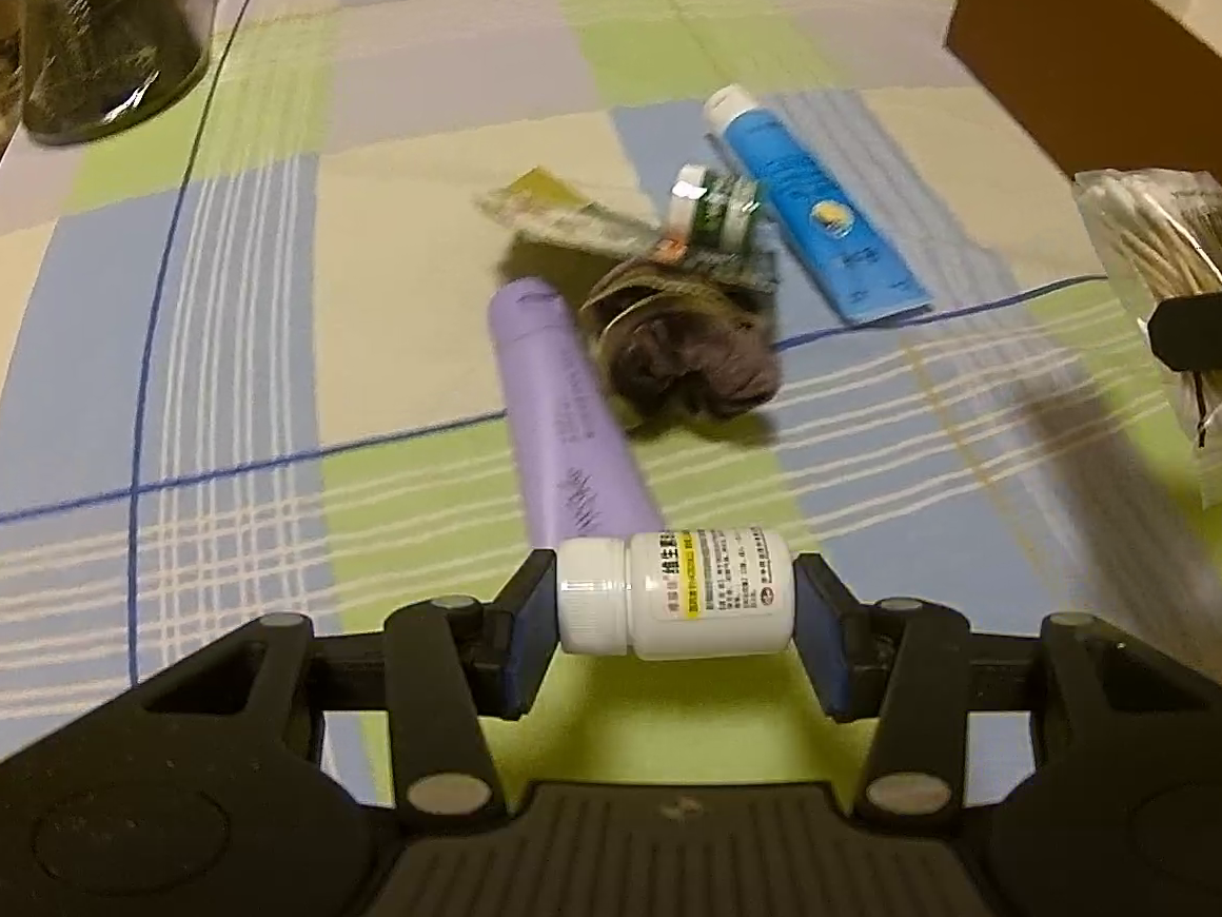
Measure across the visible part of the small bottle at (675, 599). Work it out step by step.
True span ≈ 2.4 cm
Edges: (672, 530), (678, 657)
Apparent span = √((678 - 672)² + (657 - 530)²) = 127 px
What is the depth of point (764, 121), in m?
0.336
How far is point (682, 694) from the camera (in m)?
0.201
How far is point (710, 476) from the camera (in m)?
0.247
